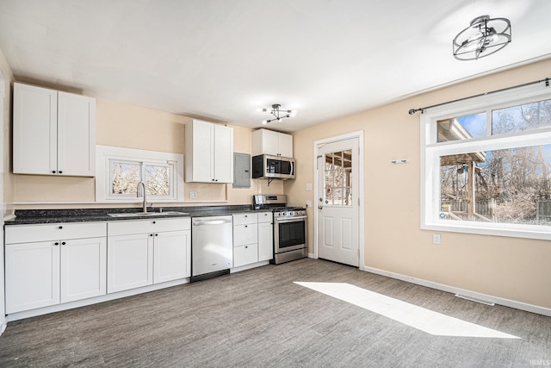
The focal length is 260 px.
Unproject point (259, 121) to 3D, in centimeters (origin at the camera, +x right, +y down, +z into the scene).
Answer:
(-28, -112, 463)

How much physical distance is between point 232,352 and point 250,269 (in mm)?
2260

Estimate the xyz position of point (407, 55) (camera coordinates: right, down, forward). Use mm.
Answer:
(1265, -1228, 2480)

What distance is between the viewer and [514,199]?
9.32ft

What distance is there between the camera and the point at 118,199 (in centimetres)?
364

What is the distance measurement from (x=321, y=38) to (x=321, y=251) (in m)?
3.61

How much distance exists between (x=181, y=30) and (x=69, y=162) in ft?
7.05

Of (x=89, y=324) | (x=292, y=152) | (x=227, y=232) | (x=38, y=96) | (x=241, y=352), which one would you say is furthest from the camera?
(x=292, y=152)

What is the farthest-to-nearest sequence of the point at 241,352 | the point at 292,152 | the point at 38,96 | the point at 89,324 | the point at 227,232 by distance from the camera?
the point at 292,152, the point at 227,232, the point at 38,96, the point at 89,324, the point at 241,352

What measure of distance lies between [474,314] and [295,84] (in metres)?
3.10

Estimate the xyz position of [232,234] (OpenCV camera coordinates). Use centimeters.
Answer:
(-66, 79, 404)

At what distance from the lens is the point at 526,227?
2746 mm

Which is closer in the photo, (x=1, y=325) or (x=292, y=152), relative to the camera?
(x=1, y=325)

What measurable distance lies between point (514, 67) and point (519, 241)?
1819mm

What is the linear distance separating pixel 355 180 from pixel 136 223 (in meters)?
3.25

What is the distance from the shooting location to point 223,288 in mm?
3371

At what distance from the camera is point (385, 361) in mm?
1876

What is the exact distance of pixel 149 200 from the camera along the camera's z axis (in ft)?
12.8

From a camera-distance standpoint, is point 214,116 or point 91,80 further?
point 214,116

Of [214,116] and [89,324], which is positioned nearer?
[89,324]

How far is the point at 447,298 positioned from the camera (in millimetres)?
2975

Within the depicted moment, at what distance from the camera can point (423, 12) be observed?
190 centimetres

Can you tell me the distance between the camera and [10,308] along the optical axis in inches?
94.7
